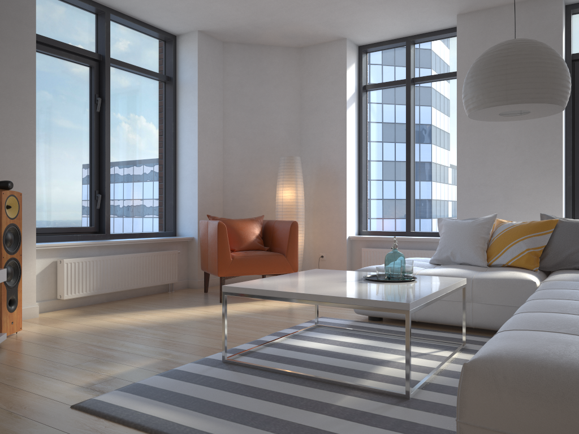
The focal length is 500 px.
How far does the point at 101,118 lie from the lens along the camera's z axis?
17.0 ft

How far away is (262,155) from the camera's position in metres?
6.30

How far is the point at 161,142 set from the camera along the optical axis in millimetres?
5956

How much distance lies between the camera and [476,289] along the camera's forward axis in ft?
11.5

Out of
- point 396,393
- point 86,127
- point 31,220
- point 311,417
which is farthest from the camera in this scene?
point 86,127

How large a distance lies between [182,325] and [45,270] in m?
1.46

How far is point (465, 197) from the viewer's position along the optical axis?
532 centimetres

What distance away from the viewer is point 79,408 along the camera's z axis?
2162mm

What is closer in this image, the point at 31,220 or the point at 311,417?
the point at 311,417

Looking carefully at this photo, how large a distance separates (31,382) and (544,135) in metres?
4.78

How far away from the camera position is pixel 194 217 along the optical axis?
230 inches

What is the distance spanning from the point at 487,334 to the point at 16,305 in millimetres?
3328

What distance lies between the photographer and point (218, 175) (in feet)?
20.1

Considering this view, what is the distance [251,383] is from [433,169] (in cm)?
422

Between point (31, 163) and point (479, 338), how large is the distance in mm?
3708

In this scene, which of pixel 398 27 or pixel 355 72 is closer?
pixel 398 27

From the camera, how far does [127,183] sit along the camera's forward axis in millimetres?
5534

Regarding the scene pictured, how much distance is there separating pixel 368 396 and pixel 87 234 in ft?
11.9

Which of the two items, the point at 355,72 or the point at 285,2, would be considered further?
the point at 355,72

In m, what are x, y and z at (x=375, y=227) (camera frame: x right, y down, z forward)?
(1.09, 0.13, 6.36)

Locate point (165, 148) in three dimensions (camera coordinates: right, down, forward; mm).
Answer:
(-1488, -817, 6011)

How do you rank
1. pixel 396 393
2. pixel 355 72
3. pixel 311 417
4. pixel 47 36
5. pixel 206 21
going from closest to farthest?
pixel 311 417
pixel 396 393
pixel 47 36
pixel 206 21
pixel 355 72

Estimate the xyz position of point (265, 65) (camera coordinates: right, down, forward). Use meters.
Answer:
(-0.30, -1.91, 6.31)
